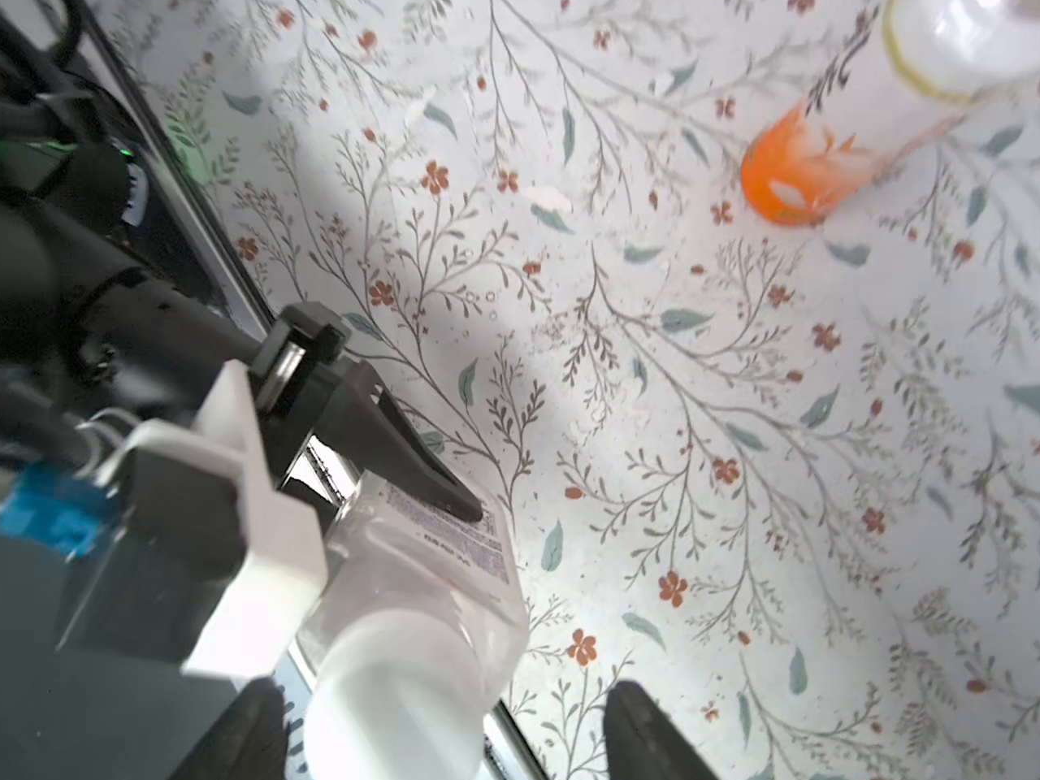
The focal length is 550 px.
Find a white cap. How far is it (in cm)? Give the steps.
Position in the image: (393, 721)
Endpoints: (308, 709), (481, 727)
Span in pixels = √((481 − 308)² + (727 − 709)²) = 174 px
True span ≈ 3.7 cm
Depth = focal length × true span ÷ span in pixels = 550 × 3.7 ÷ 174 = 11.7 cm
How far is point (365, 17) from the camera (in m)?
0.358
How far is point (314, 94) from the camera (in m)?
0.357
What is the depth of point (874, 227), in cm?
32.9
